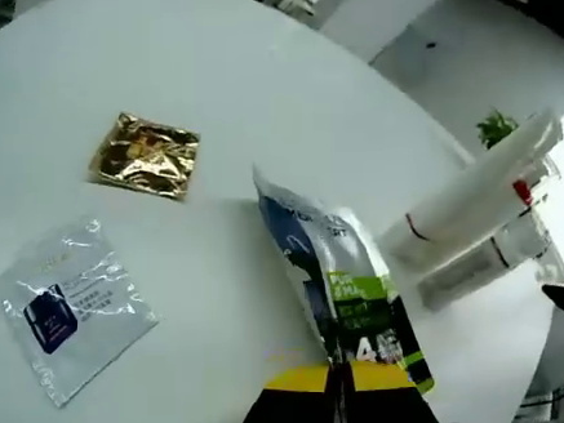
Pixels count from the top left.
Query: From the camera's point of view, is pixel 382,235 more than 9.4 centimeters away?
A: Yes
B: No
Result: A: Yes
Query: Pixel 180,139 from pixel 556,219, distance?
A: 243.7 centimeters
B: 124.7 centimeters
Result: A: 243.7 centimeters
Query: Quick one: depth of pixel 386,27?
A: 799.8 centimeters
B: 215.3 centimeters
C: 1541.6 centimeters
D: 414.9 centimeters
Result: B: 215.3 centimeters
